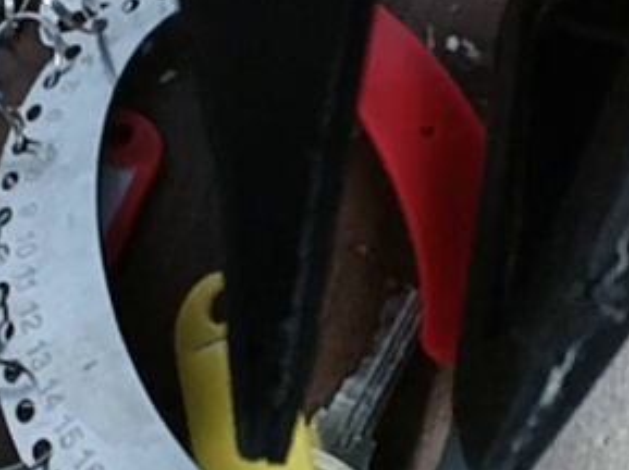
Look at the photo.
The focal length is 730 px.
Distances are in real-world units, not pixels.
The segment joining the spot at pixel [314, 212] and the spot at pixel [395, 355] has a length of 0.07 metres.
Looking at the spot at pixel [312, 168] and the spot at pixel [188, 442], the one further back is the spot at pixel [188, 442].
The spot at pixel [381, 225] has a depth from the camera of 0.13 metres.
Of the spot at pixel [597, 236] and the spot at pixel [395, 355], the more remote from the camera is the spot at pixel [395, 355].
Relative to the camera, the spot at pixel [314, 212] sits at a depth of 0.06 metres.
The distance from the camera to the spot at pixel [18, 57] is 0.16 metres.
